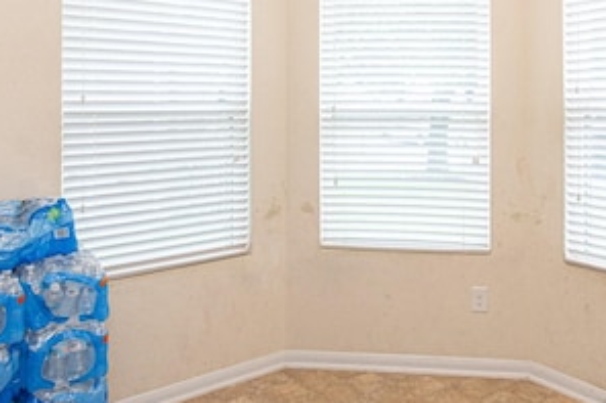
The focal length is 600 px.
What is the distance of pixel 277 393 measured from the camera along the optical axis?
3218 mm

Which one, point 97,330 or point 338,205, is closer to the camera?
point 97,330

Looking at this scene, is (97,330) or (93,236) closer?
(97,330)

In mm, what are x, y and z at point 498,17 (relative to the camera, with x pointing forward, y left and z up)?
(2949, -1022, 960)

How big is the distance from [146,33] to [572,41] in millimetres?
2065

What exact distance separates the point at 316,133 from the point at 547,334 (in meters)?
1.59

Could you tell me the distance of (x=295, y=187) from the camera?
132 inches

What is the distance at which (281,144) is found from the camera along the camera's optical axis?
10.9 ft

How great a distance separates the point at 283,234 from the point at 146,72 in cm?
114

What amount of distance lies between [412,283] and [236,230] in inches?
38.6

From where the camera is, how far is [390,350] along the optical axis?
3372 mm

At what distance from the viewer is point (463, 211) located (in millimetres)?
3177

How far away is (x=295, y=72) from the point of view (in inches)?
128

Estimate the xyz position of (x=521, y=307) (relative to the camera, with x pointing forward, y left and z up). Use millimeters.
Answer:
(3186, -1158, -548)

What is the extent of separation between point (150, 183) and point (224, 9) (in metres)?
0.95

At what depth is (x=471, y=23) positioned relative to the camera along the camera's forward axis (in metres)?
2.99

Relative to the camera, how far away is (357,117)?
322 centimetres

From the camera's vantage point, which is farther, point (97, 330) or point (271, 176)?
point (271, 176)

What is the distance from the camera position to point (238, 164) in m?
3.23

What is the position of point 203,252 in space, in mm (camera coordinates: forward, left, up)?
(3189, 485, -237)

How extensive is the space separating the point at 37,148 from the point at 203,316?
3.76 feet
